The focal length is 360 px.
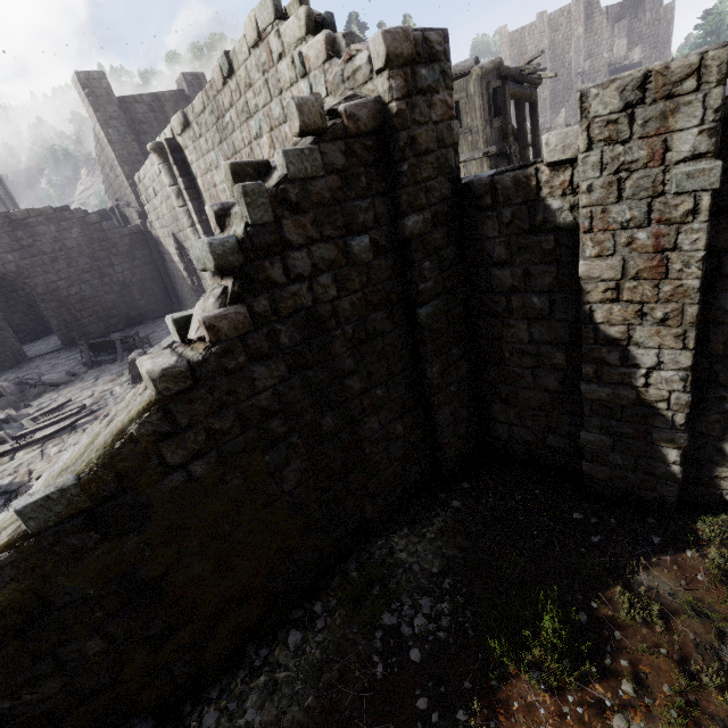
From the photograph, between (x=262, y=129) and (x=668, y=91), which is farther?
(x=262, y=129)

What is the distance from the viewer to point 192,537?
4.66m

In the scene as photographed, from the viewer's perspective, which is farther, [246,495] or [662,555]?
[662,555]

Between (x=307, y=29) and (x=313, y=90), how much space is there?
784mm

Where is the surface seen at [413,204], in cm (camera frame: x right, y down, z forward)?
(74, -240, 547)

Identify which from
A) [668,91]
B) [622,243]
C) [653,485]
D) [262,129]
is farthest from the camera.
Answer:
[262,129]

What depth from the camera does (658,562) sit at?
5422 millimetres

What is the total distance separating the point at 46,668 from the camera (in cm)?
383

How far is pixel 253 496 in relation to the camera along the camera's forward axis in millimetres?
5086

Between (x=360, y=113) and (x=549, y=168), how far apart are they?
276 centimetres

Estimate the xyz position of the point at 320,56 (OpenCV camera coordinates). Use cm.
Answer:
(-70, -491, 581)

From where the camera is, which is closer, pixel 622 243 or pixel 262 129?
pixel 622 243

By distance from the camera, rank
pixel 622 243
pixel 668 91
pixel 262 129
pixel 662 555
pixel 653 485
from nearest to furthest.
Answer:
pixel 668 91
pixel 622 243
pixel 662 555
pixel 653 485
pixel 262 129

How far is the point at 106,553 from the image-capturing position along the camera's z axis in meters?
4.07

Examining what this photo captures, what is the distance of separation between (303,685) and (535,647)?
310 cm

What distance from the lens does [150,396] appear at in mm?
4188

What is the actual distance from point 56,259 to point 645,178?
23.3m

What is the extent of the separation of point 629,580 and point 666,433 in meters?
2.22

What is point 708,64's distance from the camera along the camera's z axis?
3.66 metres

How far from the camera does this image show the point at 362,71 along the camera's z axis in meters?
5.06

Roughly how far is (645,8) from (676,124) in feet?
253

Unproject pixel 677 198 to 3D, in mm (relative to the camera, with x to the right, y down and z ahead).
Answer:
(3656, -1931, 4246)

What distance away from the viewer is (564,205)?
5.25m
